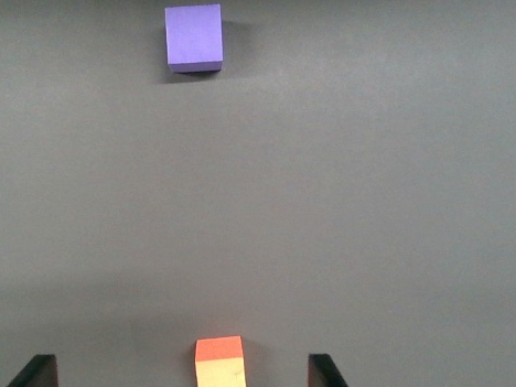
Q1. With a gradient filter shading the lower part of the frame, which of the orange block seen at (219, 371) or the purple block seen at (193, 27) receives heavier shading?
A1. The orange block

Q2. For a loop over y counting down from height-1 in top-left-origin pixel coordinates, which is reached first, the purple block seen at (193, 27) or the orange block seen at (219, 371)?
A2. The orange block

